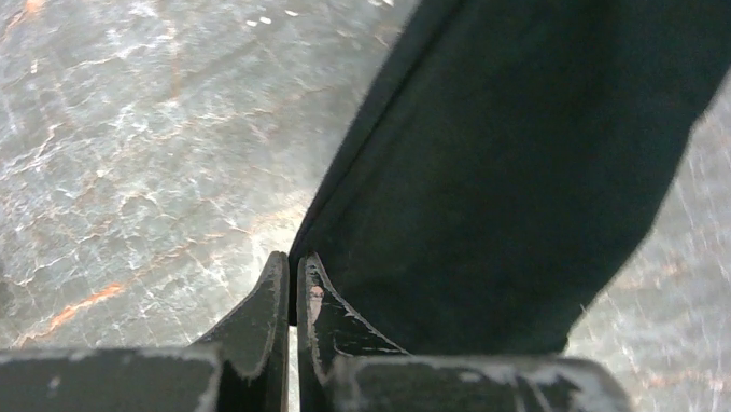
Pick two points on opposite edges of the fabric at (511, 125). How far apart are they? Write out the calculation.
Physical size ≈ 13.8 cm
Opposite edges: (387, 62), (660, 202)
Size in pixels = √((660 - 387)² + (202 - 62)²) = 307 px
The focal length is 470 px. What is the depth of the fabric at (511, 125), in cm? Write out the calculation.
Distance = focal length × physical size / size in pixels = 470 × 13.8 / 307 = 21.1 cm
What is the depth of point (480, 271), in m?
0.22
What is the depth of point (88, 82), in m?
0.26
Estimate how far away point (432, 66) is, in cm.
21.8
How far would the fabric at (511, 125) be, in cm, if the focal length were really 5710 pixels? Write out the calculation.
Distance = focal length × physical size / size in pixels = 5710 × 13.8 / 307 = 256.7 cm
